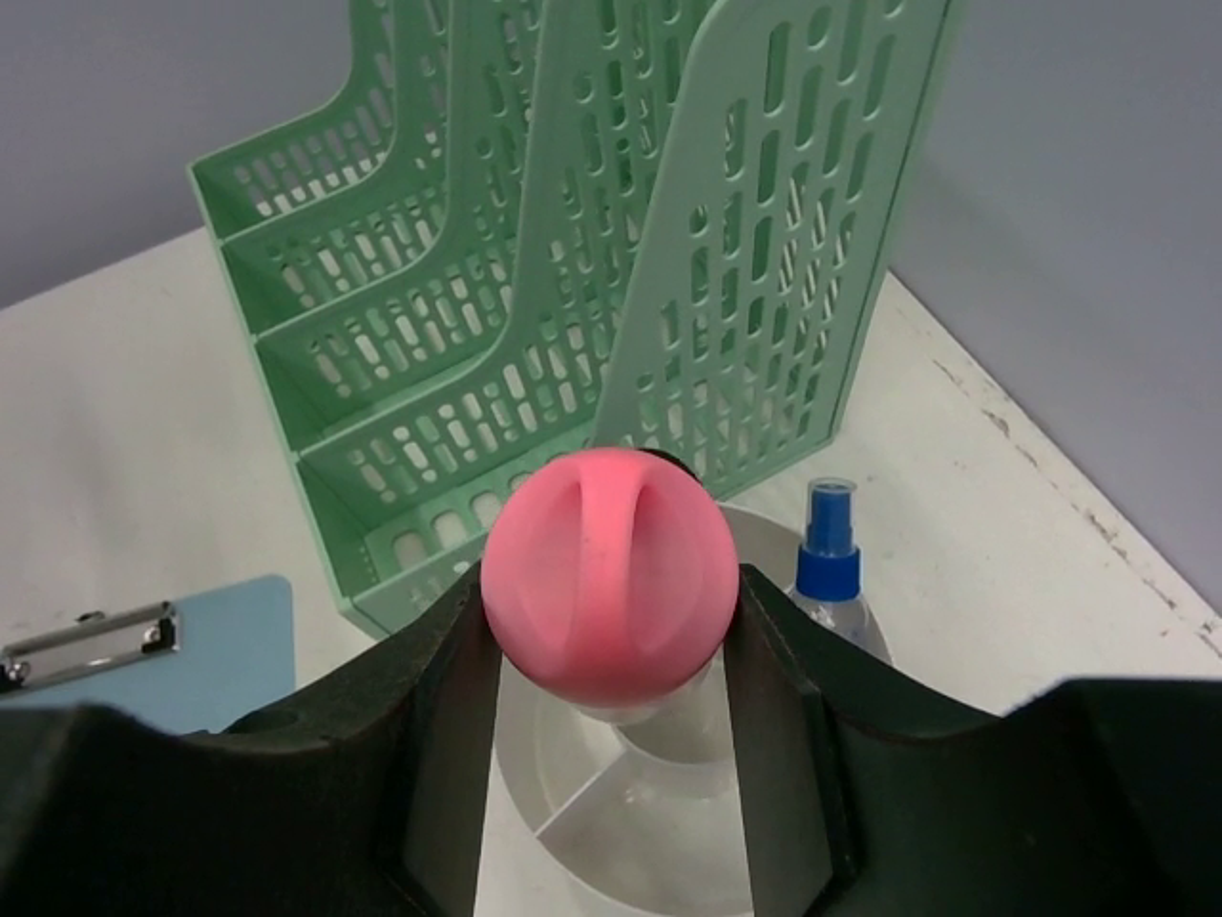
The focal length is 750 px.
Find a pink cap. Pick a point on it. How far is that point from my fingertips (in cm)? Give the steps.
Where the fingertips would meet: pixel (610, 582), depth ≈ 14.9 cm
Pink cap: pixel (608, 577), depth ≈ 10.4 cm
Forward = object depth - fingertip depth = 10.4 - 14.9 = -4.5 cm
Right of the fingertips ≈ 0.0 cm
Down from the fingertips ≈ -0.7 cm
Total distance = √(forward² + right² + down²) = √((-4.5)² + 0.0² + (-0.7)²) = 4.6 cm
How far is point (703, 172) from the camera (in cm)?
21.1
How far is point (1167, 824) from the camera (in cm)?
3.2
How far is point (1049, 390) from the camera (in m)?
0.392
